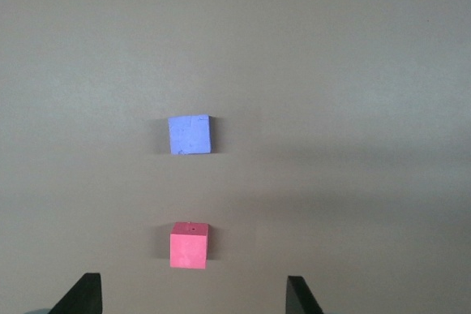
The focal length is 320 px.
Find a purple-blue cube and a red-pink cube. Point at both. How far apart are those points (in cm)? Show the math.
Purple-blue cube: at (190, 138), depth ≈ 48.8 cm
Red-pink cube: at (189, 236), depth ≈ 51.8 cm
Offset across the image ≈ 15.8 cm
Depth offset = 51.8 - 48.8 = 3.0 cm
Straight-line distance = √(offset across the image² + depth offset²) = √(15.8² + 3.0²) = 16.1 cm
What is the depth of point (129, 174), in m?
0.560
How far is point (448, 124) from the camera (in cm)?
53.2
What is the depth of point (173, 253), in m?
0.522
